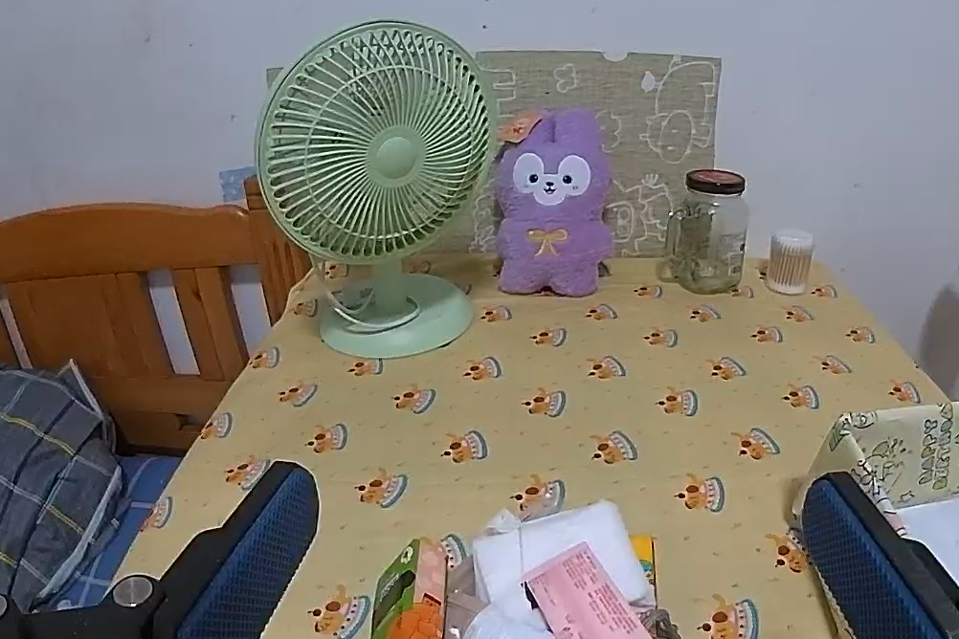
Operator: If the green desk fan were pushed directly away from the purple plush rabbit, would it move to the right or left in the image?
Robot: left
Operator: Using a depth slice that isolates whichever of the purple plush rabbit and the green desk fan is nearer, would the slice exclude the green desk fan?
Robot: no
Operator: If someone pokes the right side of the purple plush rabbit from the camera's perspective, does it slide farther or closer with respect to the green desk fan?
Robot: closer
